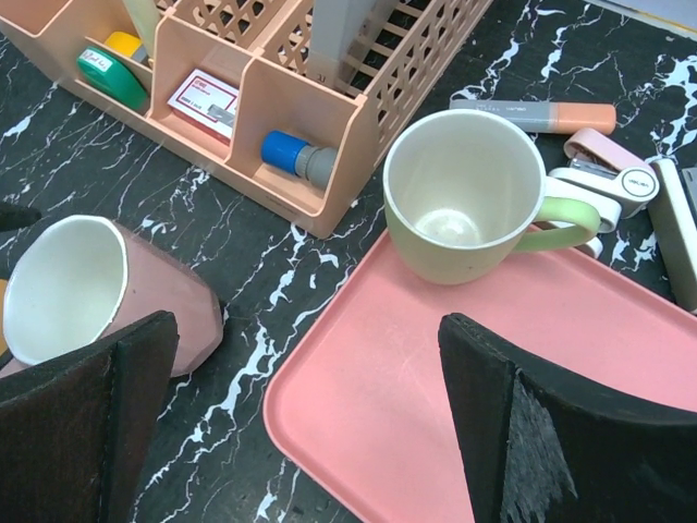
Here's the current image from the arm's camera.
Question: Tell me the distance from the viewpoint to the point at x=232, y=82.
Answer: 36.1cm.

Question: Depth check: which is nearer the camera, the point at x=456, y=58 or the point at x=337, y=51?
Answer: The point at x=337, y=51.

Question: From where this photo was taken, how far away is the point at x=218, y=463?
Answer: 31.0cm.

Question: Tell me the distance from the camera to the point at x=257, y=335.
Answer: 33.6cm.

